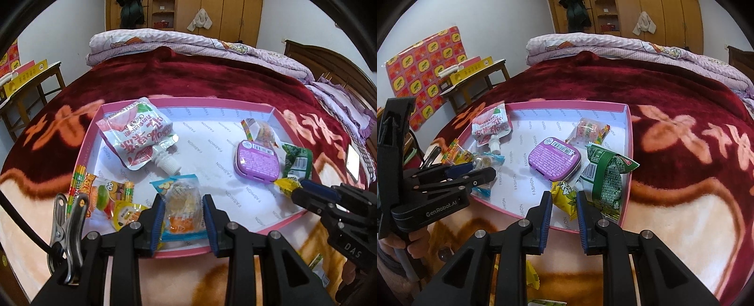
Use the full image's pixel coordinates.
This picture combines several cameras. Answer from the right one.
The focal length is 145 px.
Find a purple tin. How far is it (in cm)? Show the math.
Pixel: (554, 162)
Edges: (543, 175), (567, 143)
Size in pixels = sqrt((567 - 543)^2 + (175 - 143)^2) = 40 px
Physical size: about 4.8 cm
Depth = focal length * physical size / size in pixels = 145 * 4.8 / 40 = 17.4 cm
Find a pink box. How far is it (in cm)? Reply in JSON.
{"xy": [627, 188], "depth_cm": 11.4}
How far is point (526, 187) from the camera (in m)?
0.167
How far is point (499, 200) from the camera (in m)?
0.162
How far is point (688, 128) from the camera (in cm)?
18.1
